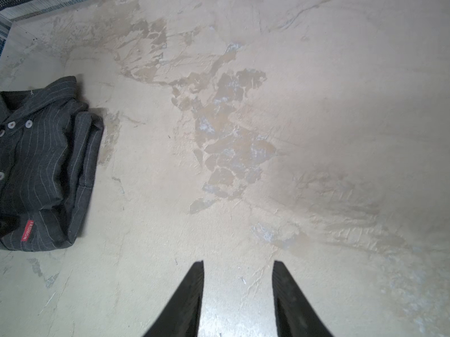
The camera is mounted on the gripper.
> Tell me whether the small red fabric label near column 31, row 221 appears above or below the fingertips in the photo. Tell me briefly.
The small red fabric label near column 31, row 221 appears above the fingertips in the photo.
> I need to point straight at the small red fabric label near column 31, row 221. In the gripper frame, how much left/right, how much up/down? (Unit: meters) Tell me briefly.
Move 0.274 m to the left and 0.088 m down.
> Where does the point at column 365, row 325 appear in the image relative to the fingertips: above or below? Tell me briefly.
In the image, the point at column 365, row 325 is below the fingertips.
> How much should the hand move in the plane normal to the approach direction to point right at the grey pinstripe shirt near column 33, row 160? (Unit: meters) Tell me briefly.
Shift 0.292 m to the left and 0.028 m down.
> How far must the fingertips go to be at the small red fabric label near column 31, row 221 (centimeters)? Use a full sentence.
The distance separating the small red fabric label near column 31, row 221 from the fingertips is 31.9 cm.
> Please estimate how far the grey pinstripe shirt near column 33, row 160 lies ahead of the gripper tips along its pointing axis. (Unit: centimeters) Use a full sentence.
The fingertips would draw level with the grey pinstripe shirt near column 33, row 160 after a forward move of 19.0 cm.
